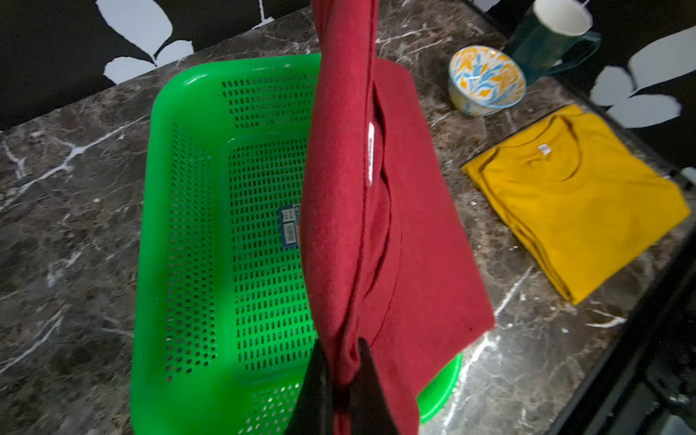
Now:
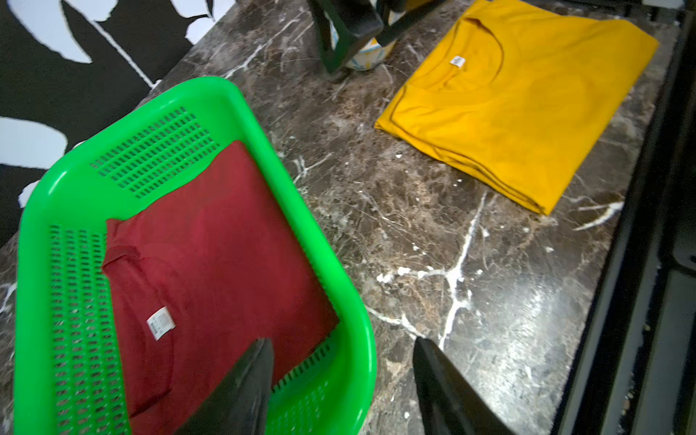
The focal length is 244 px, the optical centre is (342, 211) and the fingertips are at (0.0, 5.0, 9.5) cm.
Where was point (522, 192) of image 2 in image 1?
[563, 280]
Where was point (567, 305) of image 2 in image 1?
[565, 376]
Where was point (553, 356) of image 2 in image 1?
[543, 409]
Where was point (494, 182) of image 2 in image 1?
[543, 261]
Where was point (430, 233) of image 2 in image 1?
[481, 279]
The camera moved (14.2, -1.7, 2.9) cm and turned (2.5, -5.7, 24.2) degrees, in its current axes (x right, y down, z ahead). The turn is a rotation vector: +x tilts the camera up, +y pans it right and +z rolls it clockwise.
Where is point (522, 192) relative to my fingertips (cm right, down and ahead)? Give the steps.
Same point in image 1: (563, 280)
Lens distortion: small
Corrected for the turn = (563, 280) rotated by (-2.5, 5.7, -24.2) degrees = (625, 186)
Shift in x = 625 − 522 = 103 px
Pixels from centre = 625 − 342 = 283 px
Depth = (focal length × move right − pixels from centre × move ahead) / shift = (244 × 14.2 − 283 × 2.9) / 103 = (3464.8 − 820.7) / 103 = 2644.1 / 103 = 25.7 cm
Right of the camera ≈ 19.0 cm
Down from the camera ≈ -1.8 cm
From the fingertips = (right, down, depth) − fingertips = (19.0, -1.8, 25.7) − (0.0, 5.0, 9.5) = (19.0, -6.8, 16.2) cm
Between the fingers? no
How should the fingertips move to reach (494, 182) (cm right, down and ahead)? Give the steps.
Same point in image 1: (543, 261)
Lens distortion: small
Corrected for the turn = (543, 261) rotated by (-2.5, 5.7, -24.2) degrees = (593, 176)
Shift in x = 593 − 494 = 99 px
Pixels from centre = 593 − 342 = 251 px
Depth = (focal length × move right − pixels from centre × move ahead) / shift = (244 × 14.2 − 251 × 2.9) / 99 = (3464.8 − 727.9) / 99 = 2736.9 / 99 = 27.6 cm
Right of the camera ≈ 17.2 cm
Down from the camera ≈ -3.1 cm
From the fingertips = (right, down, depth) − fingertips = (17.2, -3.1, 27.6) − (0.0, 5.0, 9.5) = (17.2, -8.1, 18.1) cm
Between the fingers? no
